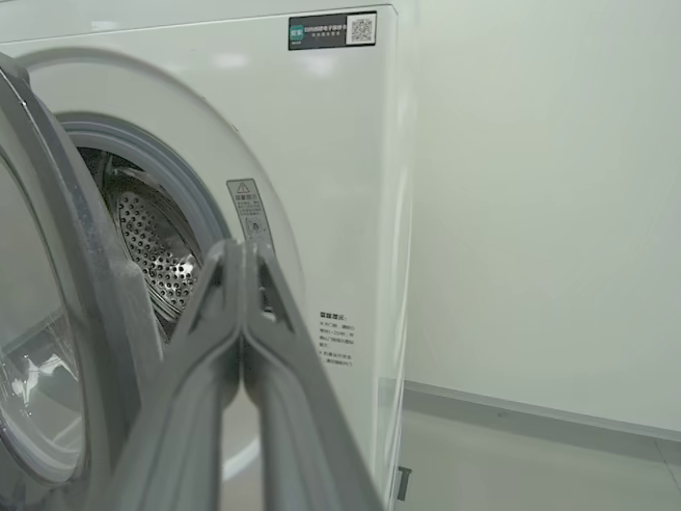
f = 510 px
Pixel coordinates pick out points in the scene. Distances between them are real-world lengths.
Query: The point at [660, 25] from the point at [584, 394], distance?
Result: 23.3 inches
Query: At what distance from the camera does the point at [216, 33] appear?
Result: 10.8 inches
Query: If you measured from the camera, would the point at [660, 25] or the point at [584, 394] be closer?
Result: the point at [660, 25]
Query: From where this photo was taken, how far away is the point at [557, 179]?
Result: 34.6 inches
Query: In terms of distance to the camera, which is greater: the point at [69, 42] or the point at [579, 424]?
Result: the point at [579, 424]
